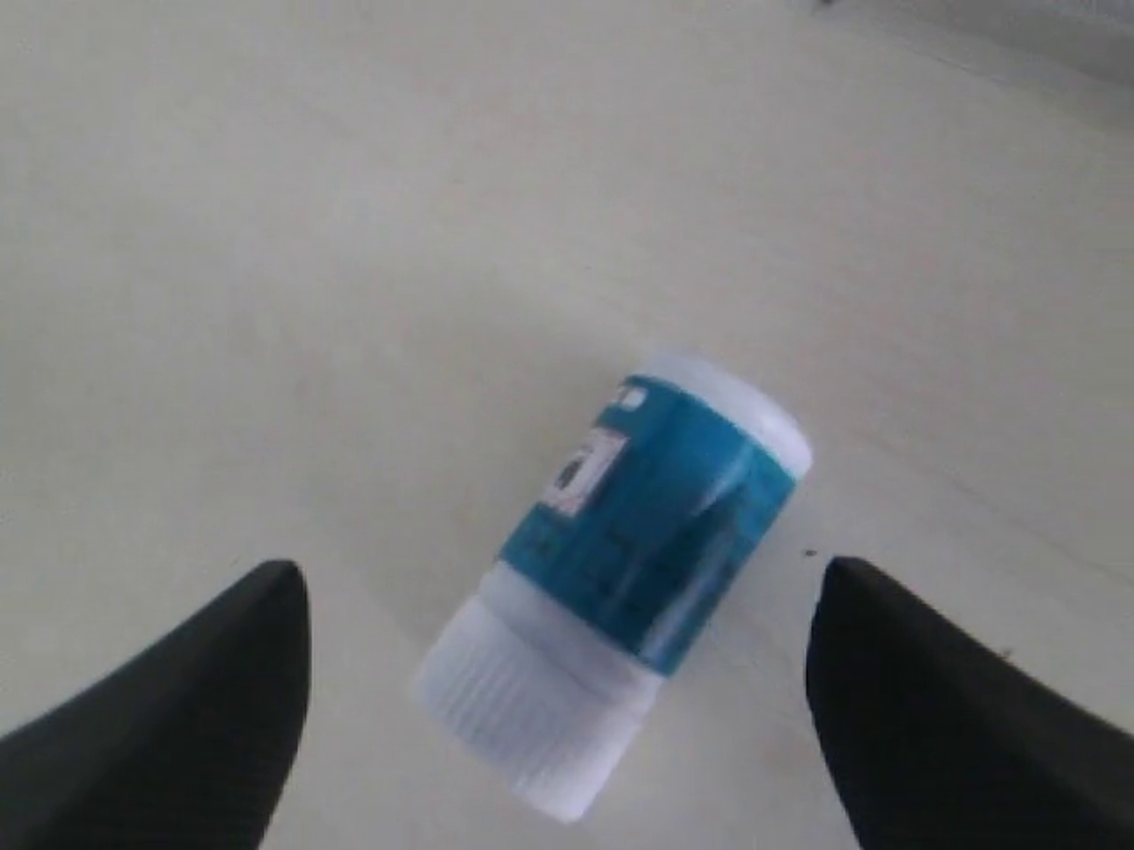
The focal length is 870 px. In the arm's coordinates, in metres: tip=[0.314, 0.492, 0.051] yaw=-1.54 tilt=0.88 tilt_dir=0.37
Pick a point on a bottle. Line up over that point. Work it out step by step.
Bottle: pixel (621, 571)
Going straight down, the gripper lands at: (590, 637)
Error right in the picture ≈ 0.005 m
Error up in the picture ≈ 0.010 m
Picture right, in the arm's axes = (cos(yaw), sin(yaw)) = (cos(-1.54), sin(-1.54)) = (0.031, -1.000)
Picture up, in the arm's axes = (-sin(yaw), cos(yaw)) = (1.000, 0.031)
Move = error right · picture right + error up · picture up = 0.005 · (0.031, -1.000) + 0.010 · (1.000, 0.031) = (0.010, -0.005) m
Target = tip + move = (0.314, 0.492) + (0.010, -0.005) = (0.324, 0.487) m
Length of the move = √(0.010² + (-0.005)²) = 0.011 m
Lined up to begin with (within 0.02 m)? 0.011 < 0.02, so yes
